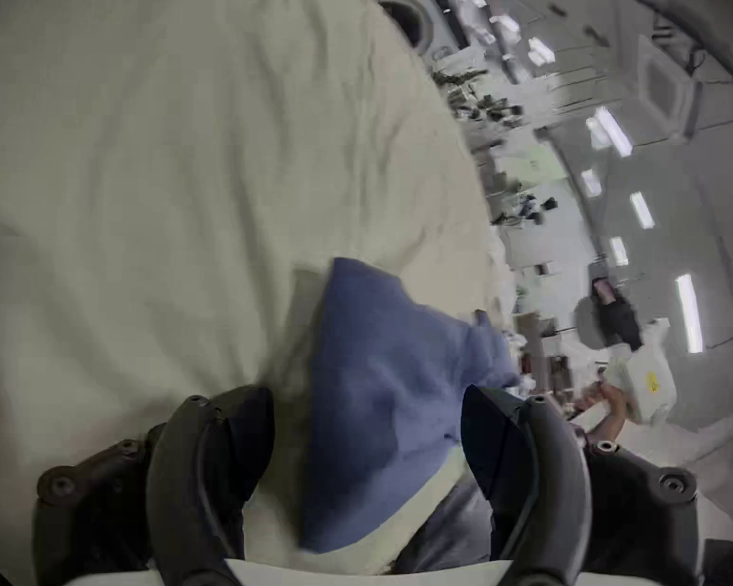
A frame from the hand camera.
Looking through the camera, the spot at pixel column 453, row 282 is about 37 centimeters away.
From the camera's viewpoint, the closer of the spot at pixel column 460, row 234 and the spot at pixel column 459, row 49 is the spot at pixel column 460, row 234.
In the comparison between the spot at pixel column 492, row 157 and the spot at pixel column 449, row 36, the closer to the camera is the spot at pixel column 449, row 36.
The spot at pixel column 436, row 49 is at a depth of 100 centimeters.
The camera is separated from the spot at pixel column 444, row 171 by 42 centimeters.
